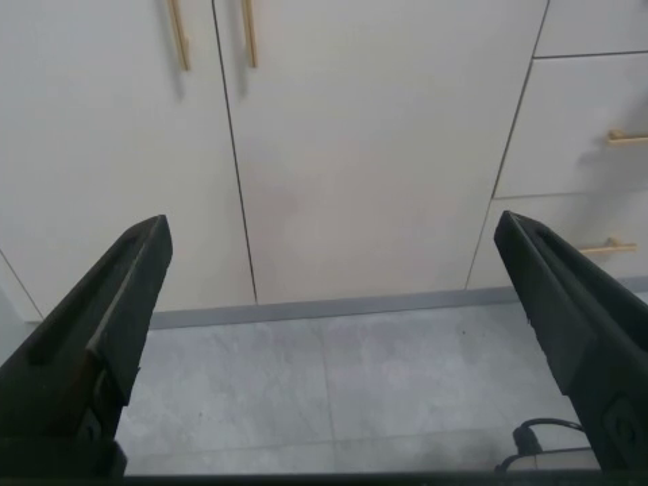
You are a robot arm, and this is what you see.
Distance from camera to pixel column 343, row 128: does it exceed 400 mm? yep
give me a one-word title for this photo cabinets
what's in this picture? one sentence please two dark gripper fingers are open in front of pale cabinets with gold-coloured handles, above a grey tiled floor with a bit of black cable on it.
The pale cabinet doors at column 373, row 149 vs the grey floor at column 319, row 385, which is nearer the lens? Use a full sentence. Comparing how far the pale cabinet doors at column 373, row 149 and the grey floor at column 319, row 385 are from the camera, the nearer is the pale cabinet doors.
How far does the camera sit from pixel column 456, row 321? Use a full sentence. From the viewpoint of this photo, pixel column 456, row 321 is 924 mm away.
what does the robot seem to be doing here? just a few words nothing clear, gripper open and empty
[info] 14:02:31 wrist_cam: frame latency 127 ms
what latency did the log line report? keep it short 127 ms
